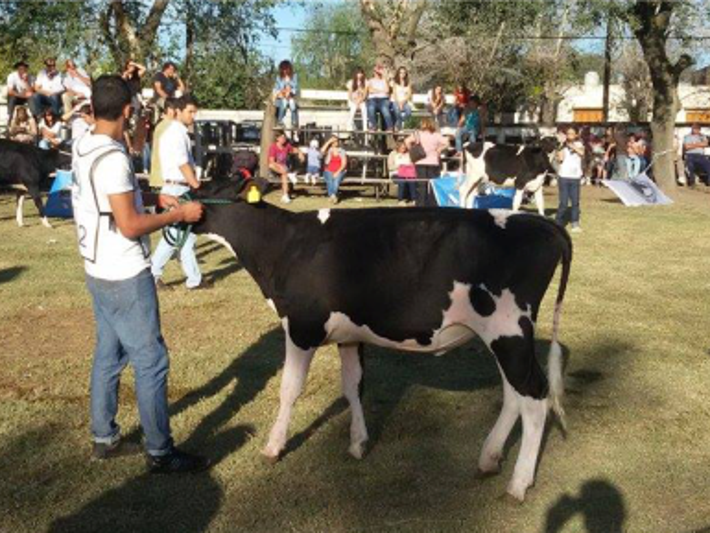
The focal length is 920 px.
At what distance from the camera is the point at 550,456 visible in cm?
549

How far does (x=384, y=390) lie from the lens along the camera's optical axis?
22.0 feet

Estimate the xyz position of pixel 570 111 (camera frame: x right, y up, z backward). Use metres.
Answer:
(14.56, 10.47, -62.76)

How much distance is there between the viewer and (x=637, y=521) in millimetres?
4652

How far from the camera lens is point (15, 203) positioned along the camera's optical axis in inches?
785

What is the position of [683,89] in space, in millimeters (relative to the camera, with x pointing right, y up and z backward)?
(21852, 11795, -62101)

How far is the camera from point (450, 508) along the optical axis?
189 inches

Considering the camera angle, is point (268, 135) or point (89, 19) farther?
point (89, 19)

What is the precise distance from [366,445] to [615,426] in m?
1.67

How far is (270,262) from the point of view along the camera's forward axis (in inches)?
209

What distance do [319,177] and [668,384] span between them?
15.3 metres

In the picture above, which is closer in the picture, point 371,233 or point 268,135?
point 371,233

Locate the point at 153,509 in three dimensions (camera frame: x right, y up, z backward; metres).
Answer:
(-1.03, -1.25, -4.71)

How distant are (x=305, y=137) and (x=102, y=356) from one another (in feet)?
61.1

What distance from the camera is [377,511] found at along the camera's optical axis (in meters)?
4.74

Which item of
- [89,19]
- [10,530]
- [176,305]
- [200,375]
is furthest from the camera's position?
[89,19]

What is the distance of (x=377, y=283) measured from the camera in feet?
16.6

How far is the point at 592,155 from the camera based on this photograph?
95.0ft

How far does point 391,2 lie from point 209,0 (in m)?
7.08

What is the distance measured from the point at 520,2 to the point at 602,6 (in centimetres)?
539

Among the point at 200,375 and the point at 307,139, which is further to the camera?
the point at 307,139

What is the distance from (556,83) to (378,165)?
1126 inches

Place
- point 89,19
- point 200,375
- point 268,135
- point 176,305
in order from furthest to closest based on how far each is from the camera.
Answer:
point 89,19 → point 268,135 → point 176,305 → point 200,375
